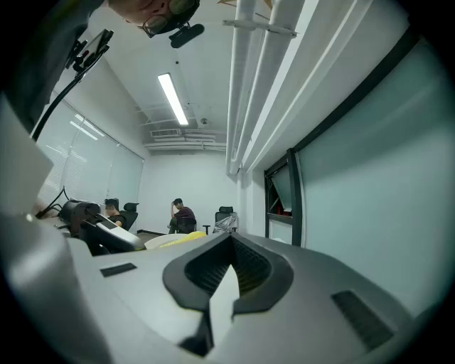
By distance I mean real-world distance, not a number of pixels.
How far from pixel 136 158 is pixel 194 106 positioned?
235.2cm

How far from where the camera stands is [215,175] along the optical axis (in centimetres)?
320.4

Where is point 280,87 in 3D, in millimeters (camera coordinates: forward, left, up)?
(649, -417, 746)

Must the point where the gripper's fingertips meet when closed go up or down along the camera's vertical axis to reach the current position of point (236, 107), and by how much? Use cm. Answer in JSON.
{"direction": "up", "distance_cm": 74.1}

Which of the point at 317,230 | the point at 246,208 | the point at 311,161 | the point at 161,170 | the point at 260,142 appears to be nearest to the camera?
the point at 317,230

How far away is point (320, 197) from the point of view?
80.6 centimetres

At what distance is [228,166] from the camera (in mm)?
2569

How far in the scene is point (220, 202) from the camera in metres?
3.017

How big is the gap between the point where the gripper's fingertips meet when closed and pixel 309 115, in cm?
103.0

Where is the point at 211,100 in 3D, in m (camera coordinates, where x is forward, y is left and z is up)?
(2.106, 0.384, 1.814)

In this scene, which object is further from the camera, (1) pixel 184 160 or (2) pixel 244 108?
(1) pixel 184 160

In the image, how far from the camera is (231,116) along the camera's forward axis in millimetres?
1012

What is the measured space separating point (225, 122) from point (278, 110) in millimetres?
2203

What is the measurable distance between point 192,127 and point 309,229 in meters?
3.603

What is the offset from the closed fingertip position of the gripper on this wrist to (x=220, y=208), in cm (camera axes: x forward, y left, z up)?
(238.4, 17.4, -60.4)

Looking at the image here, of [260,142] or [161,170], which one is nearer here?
[260,142]

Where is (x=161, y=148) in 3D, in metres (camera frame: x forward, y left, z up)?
(3.010, 2.106, 1.013)

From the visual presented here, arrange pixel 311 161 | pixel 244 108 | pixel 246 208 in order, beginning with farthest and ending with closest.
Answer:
pixel 246 208 → pixel 244 108 → pixel 311 161

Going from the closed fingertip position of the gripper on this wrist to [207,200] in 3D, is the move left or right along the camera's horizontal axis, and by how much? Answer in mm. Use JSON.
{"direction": "left", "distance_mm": 579}

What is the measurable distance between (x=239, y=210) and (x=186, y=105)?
9.626 ft

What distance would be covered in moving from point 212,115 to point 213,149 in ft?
3.218

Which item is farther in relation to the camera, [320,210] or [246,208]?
[246,208]

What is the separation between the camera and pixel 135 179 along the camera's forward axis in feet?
8.864

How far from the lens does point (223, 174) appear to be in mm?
3221

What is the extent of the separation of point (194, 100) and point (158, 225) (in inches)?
140.55

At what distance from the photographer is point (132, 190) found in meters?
2.584

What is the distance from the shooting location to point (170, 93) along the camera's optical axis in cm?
139.6
